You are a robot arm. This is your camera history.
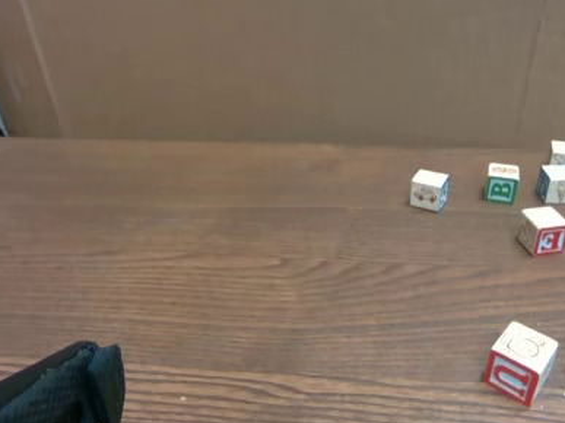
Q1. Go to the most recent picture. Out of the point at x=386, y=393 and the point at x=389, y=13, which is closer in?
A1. The point at x=386, y=393.

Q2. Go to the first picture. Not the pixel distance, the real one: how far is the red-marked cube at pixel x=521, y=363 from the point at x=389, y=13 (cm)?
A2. 42.6 centimetres.

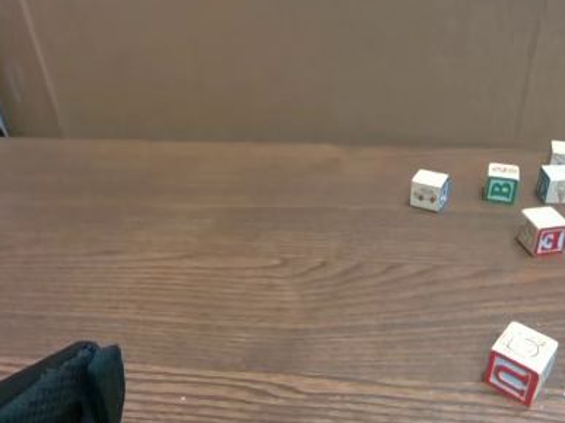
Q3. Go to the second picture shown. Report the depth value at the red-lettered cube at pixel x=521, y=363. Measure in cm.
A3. 25.7 centimetres.

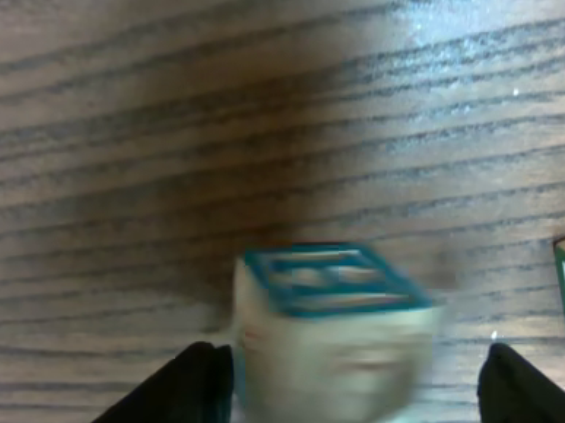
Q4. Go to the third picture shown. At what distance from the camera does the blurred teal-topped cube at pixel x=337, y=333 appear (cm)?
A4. 8.5 centimetres.

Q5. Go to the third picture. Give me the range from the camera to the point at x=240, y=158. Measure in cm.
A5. 10.5 centimetres.

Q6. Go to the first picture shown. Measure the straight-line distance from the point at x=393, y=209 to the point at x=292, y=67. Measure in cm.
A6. 24.7 centimetres.

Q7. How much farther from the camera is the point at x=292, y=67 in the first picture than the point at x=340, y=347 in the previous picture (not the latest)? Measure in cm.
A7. 28.5 centimetres.

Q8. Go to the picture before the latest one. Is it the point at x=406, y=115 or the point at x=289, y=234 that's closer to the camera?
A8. The point at x=289, y=234.

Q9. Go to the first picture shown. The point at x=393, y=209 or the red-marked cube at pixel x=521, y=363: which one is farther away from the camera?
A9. The point at x=393, y=209.

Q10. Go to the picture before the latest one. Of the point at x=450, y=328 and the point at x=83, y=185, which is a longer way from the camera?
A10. The point at x=83, y=185.

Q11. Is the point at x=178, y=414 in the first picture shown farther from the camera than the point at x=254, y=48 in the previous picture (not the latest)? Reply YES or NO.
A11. NO.

